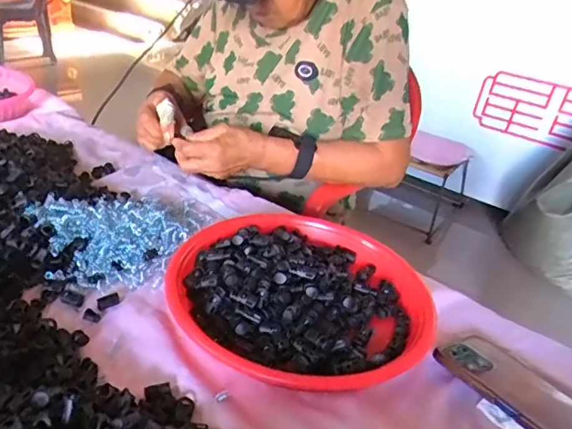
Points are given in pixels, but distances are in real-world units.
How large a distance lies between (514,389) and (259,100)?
21.28 inches

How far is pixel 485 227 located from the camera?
1905 millimetres

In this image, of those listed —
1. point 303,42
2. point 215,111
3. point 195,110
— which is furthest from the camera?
point 195,110

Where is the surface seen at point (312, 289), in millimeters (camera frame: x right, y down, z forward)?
(25, 72, 464)

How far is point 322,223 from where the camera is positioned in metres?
0.582

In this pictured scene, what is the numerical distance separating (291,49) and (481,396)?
1.803ft

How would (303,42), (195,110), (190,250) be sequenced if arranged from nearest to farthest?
(190,250), (303,42), (195,110)

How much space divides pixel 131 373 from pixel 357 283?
0.822 ft

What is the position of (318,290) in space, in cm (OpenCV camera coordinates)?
(3.1, 7.3, 46.7)

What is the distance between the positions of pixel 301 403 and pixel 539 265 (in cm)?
132.6

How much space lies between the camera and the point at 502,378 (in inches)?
16.41

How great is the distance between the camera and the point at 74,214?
1.669 feet

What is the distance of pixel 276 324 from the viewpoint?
0.436m

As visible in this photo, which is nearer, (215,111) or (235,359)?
(235,359)

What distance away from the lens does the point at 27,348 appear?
364 mm

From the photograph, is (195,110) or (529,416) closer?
(529,416)

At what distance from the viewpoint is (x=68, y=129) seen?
31.09 inches

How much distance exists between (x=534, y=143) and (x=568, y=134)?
10.7cm

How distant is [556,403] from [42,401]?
394 millimetres

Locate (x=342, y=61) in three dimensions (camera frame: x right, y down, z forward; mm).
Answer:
(83, -227, 723)

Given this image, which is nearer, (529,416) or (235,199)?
(529,416)

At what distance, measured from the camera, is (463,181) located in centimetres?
186.6

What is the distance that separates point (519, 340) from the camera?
1.606ft
